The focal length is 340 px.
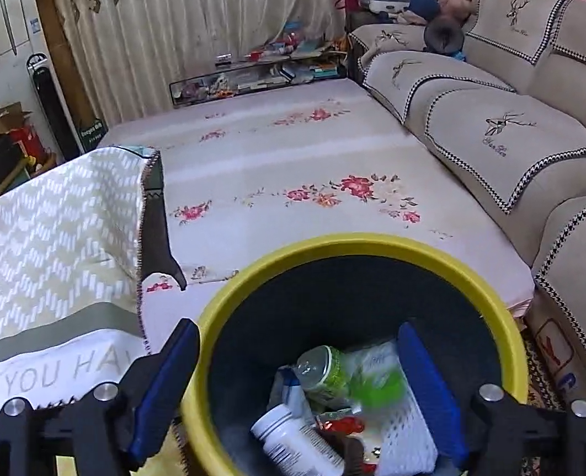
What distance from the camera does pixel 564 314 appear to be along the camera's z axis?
0.591m

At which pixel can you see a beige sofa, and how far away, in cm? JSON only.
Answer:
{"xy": [577, 187], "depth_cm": 62.7}

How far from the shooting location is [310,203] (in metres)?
1.122

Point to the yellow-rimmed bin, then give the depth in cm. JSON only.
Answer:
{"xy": [357, 245], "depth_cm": 27.7}

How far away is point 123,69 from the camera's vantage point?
2.234m

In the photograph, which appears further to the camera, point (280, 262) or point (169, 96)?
point (169, 96)

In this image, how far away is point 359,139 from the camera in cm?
144.2

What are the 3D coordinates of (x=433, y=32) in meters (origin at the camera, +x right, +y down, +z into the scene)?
(0.807, -1.192, 1.576)

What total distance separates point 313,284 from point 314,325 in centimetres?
4.8

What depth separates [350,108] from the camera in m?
1.737

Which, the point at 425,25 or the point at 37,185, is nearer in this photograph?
the point at 37,185

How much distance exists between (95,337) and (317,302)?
188 mm

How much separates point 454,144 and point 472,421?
115.4 centimetres

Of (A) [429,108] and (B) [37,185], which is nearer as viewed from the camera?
(B) [37,185]

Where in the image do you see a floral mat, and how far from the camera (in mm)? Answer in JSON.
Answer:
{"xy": [302, 176], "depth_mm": 1259}

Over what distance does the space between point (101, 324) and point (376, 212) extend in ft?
3.128

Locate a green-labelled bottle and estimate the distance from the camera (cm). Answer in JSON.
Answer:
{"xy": [324, 369], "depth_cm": 30.5}

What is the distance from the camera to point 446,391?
74 mm

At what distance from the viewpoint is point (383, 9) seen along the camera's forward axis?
5.605ft

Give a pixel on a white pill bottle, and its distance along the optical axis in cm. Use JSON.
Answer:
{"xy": [296, 449], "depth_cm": 23.8}

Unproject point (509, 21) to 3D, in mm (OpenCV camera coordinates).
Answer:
(1088, -1099, 1187)

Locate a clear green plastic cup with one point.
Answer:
[376,383]

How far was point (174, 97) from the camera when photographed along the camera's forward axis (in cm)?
225.0
